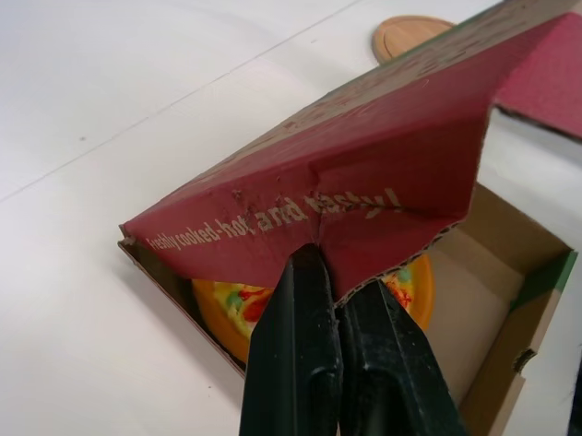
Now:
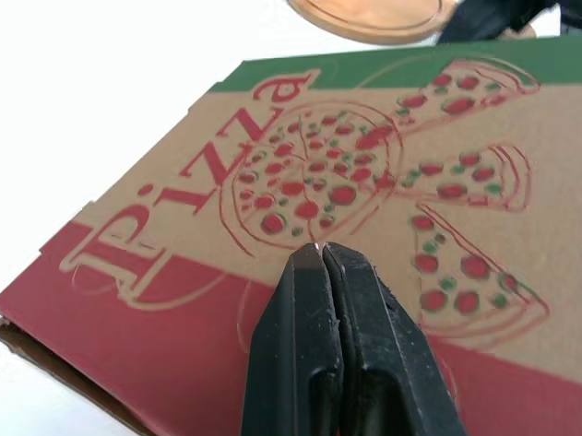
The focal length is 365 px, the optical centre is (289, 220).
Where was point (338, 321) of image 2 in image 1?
on the gripper
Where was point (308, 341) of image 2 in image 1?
on the gripper
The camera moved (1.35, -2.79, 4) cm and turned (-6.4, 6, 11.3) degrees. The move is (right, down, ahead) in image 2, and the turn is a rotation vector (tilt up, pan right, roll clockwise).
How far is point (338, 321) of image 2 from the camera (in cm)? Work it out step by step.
In image 1: it moves with the camera, so can't triangulate
Depth by eye: about 6.6 cm
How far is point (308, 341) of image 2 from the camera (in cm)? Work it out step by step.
In image 1: it moves with the camera, so can't triangulate
Depth by eye: about 6.1 cm
